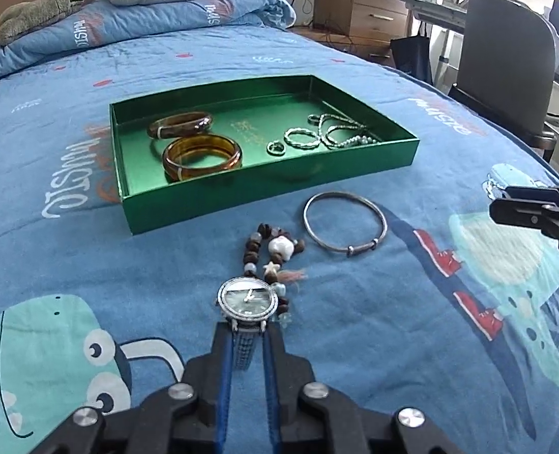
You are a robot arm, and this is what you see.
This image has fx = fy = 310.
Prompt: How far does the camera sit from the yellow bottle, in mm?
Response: I can't see the yellow bottle here.

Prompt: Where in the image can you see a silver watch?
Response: (248, 300)

